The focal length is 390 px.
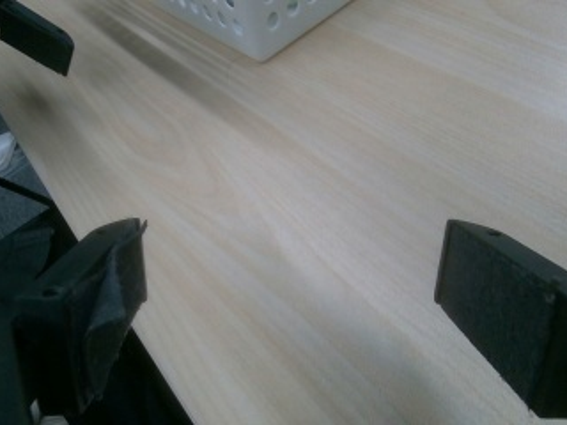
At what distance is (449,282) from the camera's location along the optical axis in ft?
0.319

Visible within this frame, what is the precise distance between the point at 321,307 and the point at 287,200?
0.166 ft

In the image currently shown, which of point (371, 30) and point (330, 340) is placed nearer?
point (330, 340)

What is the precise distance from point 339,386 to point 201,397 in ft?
0.155

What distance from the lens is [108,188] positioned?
0.631 ft

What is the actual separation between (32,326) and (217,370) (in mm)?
87

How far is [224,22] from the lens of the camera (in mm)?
220

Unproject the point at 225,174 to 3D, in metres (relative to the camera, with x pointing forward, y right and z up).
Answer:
(0.185, -0.028, 0.018)

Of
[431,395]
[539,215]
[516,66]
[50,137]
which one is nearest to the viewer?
[431,395]

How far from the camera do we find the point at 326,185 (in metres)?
0.173

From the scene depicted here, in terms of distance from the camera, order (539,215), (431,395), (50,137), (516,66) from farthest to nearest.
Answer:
(50,137) → (516,66) → (539,215) → (431,395)

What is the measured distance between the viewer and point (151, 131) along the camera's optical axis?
0.211 m

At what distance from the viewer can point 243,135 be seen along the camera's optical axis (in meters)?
0.198

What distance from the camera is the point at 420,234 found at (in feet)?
0.501

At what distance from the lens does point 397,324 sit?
0.135 m

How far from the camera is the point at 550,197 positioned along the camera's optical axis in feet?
0.503

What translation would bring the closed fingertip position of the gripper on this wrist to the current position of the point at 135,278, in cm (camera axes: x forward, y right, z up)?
(-2.4, -3.5, -0.9)

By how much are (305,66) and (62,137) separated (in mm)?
149

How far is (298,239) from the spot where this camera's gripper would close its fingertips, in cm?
4.7

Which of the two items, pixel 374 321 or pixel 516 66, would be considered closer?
pixel 374 321

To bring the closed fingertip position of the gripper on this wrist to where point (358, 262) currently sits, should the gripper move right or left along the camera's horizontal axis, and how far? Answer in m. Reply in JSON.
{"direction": "right", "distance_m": 0.028}

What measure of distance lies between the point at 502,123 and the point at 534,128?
0.48 inches

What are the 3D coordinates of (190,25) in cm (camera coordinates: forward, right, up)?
(26.4, -6.5, 13.1)

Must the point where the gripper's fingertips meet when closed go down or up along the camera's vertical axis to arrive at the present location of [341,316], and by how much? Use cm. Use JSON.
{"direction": "down", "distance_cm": 3.1}

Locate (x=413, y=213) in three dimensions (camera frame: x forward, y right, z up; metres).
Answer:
(0.158, 0.052, 0.000)

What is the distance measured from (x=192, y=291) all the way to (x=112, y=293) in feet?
0.265

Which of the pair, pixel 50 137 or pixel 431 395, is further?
pixel 50 137
